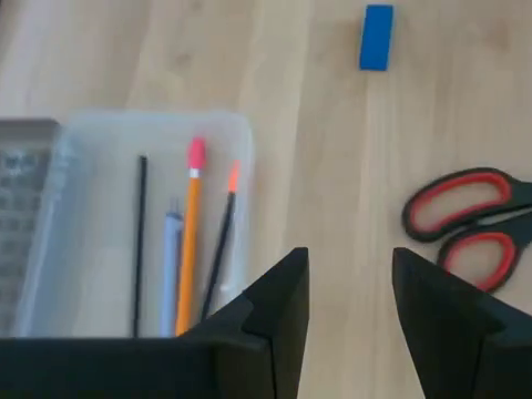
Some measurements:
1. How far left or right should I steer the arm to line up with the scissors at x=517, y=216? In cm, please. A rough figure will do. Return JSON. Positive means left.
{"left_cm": -11}
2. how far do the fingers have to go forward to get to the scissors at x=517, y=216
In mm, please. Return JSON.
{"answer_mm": 100}
